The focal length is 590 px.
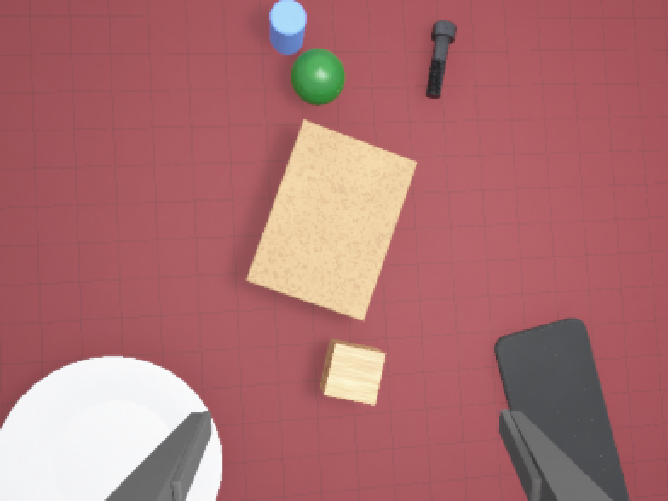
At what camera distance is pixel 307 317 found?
446 mm

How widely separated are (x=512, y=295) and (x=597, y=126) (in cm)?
15.5

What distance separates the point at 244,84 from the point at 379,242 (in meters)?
0.159

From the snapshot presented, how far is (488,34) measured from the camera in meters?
0.472

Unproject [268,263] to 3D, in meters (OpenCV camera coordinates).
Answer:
(-0.045, 0.009, 0.407)

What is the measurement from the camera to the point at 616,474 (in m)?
0.458

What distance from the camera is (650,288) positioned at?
477 millimetres

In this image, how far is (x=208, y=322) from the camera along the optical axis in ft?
1.438

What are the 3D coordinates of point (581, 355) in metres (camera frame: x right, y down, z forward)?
(0.193, 0.082, 0.459)

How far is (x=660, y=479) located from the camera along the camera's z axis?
0.470 m

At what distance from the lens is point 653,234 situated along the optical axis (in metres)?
0.479

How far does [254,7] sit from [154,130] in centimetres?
12.1

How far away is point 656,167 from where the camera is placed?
1.583ft

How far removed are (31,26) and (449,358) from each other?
1.296 ft

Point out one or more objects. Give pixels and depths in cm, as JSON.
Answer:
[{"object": "phone", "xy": [563, 399], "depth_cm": 45.6}, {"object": "cylinder", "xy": [287, 26], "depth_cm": 41.6}, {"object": "box", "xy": [333, 220], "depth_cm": 41.3}, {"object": "ball", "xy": [317, 77], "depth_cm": 41.7}, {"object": "plate", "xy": [92, 450], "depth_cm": 42.2}, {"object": "block", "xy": [351, 372], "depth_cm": 41.2}]
